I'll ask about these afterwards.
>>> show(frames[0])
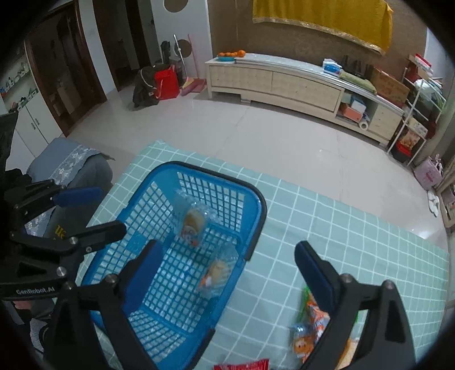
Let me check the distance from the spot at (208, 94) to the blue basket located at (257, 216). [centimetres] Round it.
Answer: 167 centimetres.
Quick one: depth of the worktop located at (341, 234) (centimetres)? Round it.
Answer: 29 centimetres.
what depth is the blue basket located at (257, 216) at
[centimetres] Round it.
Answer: 19 centimetres.
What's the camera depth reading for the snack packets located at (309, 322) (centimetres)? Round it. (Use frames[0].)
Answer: 20 centimetres.
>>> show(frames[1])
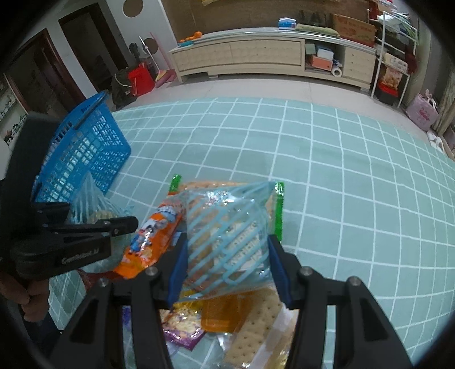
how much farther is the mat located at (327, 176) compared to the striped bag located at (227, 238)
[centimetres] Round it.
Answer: 8 centimetres.
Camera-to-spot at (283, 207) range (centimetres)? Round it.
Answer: 17 centimetres.
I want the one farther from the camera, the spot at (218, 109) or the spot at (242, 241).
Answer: The spot at (218, 109).
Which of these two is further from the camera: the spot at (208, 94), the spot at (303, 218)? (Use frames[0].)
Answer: The spot at (208, 94).
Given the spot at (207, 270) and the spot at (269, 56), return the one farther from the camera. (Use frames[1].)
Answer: The spot at (269, 56).
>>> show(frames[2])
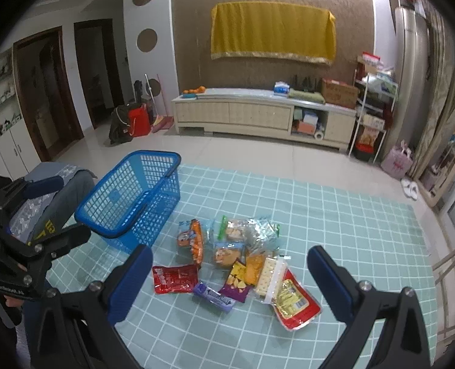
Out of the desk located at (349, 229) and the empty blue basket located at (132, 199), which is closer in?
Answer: The desk.
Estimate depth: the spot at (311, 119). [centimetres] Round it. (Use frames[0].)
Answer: 123 centimetres.
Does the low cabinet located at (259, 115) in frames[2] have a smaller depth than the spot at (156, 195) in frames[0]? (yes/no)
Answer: No.
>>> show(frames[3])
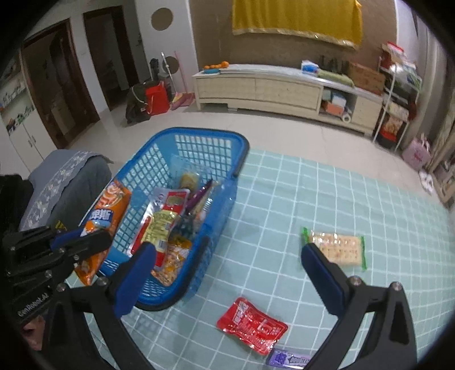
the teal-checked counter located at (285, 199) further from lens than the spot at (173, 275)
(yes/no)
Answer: Yes.
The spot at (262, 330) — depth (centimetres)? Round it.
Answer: 19 centimetres.
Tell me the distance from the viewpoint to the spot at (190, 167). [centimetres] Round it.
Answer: 31 centimetres.
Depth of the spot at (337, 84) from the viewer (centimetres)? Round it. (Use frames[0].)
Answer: 89 centimetres.
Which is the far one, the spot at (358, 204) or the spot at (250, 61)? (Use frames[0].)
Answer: The spot at (250, 61).
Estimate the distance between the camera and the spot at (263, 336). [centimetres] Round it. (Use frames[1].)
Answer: 10 centimetres.
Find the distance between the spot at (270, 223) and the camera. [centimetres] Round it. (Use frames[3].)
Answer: 30 centimetres.
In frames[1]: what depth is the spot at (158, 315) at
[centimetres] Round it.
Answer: 5 centimetres.
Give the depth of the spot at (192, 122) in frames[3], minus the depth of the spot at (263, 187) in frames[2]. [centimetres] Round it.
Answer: 91 centimetres.
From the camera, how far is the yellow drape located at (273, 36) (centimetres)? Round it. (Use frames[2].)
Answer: 123 centimetres.
